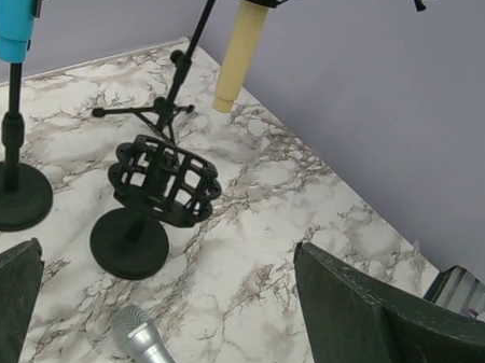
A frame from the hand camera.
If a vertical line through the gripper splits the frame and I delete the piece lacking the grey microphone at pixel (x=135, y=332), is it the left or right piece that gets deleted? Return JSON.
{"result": "right"}
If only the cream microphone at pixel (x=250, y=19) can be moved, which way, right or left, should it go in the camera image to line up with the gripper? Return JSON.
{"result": "left"}
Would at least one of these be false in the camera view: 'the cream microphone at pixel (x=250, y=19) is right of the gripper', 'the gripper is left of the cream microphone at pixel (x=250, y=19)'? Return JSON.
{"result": "no"}
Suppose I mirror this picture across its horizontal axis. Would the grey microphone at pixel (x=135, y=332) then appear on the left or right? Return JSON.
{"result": "left"}
